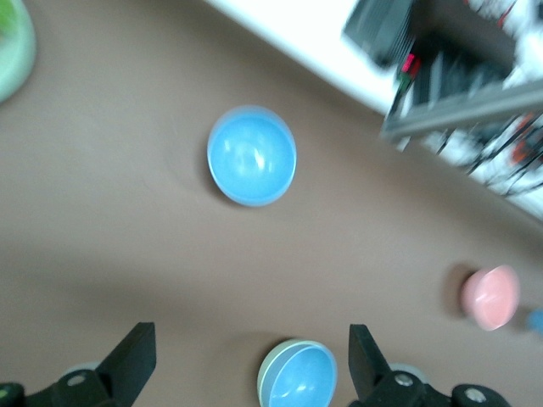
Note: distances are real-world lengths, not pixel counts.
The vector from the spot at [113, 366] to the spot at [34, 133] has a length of 16.2 inches.
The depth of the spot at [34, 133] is 16.1 inches.
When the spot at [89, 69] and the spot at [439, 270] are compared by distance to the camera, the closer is the spot at [89, 69].
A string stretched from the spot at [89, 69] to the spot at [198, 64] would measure 5.8 inches.
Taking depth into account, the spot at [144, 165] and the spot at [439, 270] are 25.4 inches apart.
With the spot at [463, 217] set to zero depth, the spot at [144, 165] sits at -11.6 inches.
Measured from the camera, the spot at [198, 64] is 19.4 inches away.
